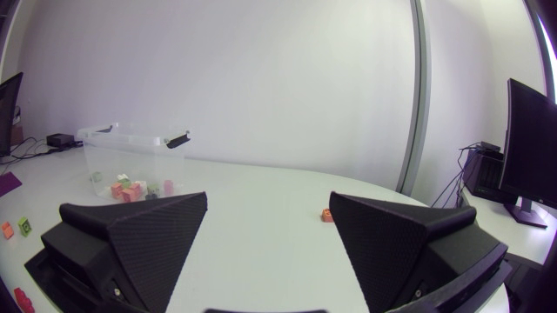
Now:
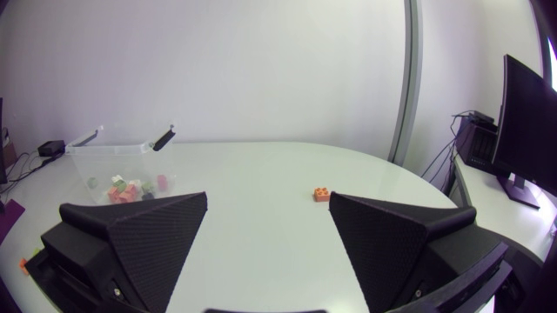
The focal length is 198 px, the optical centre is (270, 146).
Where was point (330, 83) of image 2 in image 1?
[342, 113]
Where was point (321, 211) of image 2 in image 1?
[328, 231]
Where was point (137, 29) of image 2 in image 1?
[162, 42]
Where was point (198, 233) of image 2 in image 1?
[199, 237]
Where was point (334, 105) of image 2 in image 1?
[345, 135]
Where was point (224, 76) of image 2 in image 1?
[241, 98]
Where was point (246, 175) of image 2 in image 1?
[254, 192]
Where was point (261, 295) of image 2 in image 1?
[259, 304]
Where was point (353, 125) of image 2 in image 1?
[362, 157]
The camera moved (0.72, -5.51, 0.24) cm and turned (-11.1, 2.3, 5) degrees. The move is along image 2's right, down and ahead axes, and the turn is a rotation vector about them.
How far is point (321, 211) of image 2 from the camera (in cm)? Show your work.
In image 1: (328, 231)
Lens distortion: too large to triangulate
Estimated depth ~ 42.6 cm
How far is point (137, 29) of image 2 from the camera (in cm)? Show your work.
In image 1: (162, 42)
Lens distortion: too large to triangulate
Estimated depth ~ 57.5 cm
